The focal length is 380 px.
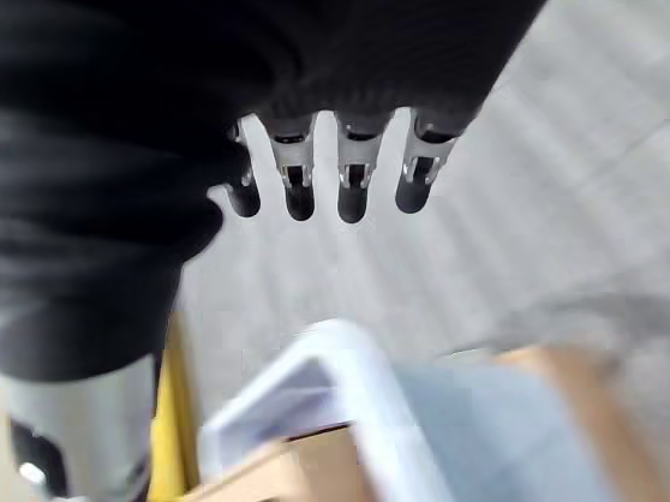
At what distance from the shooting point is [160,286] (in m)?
0.063

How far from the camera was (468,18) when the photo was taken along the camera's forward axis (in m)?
0.071

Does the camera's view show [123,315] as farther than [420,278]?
No

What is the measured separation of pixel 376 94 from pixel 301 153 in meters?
0.056

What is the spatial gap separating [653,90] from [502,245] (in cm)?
30.3

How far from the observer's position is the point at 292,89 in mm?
77

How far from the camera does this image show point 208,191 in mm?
67

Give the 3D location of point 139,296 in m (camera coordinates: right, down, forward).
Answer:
(-0.033, 0.008, 0.061)

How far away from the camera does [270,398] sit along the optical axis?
0.446 m

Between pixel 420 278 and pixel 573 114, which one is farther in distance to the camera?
pixel 420 278

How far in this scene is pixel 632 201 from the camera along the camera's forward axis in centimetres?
60.8

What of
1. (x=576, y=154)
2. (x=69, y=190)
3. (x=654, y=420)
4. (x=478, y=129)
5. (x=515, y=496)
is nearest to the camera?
(x=69, y=190)

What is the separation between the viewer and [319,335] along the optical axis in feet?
1.142

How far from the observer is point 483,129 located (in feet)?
2.601

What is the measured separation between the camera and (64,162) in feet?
0.157

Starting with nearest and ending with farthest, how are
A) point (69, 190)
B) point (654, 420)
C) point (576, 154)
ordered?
point (69, 190) → point (654, 420) → point (576, 154)

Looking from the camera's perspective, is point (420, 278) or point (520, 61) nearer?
point (520, 61)

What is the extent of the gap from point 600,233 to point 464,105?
0.662 m

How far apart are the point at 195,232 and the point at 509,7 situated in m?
0.067

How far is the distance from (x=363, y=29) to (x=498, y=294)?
2.479 ft

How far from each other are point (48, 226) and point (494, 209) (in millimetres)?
798

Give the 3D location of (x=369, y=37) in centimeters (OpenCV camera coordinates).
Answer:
(0.6, -3.6, 6.8)

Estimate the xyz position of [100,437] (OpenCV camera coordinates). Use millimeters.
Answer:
(-47, 38, 71)
